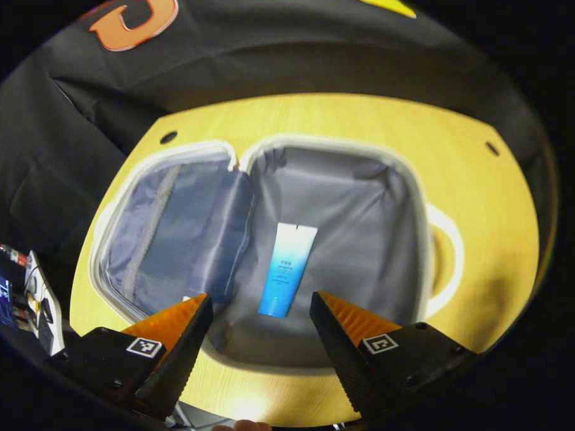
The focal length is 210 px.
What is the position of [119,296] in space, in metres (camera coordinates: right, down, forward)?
(-0.212, 0.123, 0.170)

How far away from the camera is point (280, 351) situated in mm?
174

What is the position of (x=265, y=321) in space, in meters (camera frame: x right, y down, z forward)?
(-0.021, 0.135, 0.195)

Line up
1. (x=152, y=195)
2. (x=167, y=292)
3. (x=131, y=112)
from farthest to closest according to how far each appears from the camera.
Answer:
(x=131, y=112) > (x=152, y=195) > (x=167, y=292)

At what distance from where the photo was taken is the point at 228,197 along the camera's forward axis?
196 mm

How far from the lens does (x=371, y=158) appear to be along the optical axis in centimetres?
23.0

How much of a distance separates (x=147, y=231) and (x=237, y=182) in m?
0.148

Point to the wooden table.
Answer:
(484, 193)

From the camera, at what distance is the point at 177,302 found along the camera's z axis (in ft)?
0.571

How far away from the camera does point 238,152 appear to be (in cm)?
33.5

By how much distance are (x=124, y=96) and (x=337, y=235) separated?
0.698m

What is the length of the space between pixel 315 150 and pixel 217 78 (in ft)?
1.167

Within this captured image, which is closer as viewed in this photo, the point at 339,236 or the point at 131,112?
the point at 339,236

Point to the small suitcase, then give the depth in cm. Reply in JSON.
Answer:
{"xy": [403, 193], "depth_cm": 21.2}

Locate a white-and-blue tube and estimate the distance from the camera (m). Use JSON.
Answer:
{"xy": [286, 268], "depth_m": 0.212}

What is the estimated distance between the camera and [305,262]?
219mm

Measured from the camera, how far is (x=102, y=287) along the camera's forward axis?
0.168 m

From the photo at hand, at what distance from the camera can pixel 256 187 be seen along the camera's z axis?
0.792ft

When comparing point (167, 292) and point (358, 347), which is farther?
point (167, 292)

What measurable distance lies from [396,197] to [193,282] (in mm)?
246
